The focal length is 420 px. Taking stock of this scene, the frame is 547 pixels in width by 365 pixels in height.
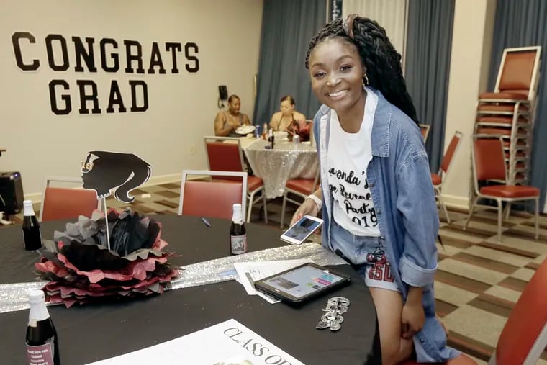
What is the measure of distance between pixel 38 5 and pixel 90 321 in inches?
182

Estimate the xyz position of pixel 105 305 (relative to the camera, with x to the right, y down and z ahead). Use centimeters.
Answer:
(-43, 31, 108)

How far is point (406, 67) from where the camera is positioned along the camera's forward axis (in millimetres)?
4996

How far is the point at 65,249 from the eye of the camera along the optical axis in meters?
1.10

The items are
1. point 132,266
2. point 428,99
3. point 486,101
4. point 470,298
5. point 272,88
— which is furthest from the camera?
point 272,88

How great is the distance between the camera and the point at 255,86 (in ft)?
22.1

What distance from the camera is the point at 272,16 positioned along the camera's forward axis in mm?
6426

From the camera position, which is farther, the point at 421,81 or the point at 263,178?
the point at 421,81

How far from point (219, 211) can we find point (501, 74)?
345 centimetres

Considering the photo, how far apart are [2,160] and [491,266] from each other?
15.6ft

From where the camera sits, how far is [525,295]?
106cm

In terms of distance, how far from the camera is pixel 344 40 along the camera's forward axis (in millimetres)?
1250

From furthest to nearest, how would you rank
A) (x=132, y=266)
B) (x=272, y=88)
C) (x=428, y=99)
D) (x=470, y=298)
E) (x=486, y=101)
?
1. (x=272, y=88)
2. (x=428, y=99)
3. (x=486, y=101)
4. (x=470, y=298)
5. (x=132, y=266)

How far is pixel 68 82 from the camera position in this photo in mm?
4805

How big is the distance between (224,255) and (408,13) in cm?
445

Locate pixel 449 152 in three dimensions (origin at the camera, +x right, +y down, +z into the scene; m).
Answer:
(1.62, -0.28, 3.92)

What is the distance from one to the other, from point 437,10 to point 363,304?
4.41 m

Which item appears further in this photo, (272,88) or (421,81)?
(272,88)

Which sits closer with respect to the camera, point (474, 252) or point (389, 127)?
point (389, 127)

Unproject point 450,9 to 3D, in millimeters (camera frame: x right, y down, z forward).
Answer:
(1872, -1822, 4480)

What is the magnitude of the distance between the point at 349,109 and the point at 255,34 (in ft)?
18.8

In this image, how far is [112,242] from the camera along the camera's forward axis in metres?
1.19

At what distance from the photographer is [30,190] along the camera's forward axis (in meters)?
4.72
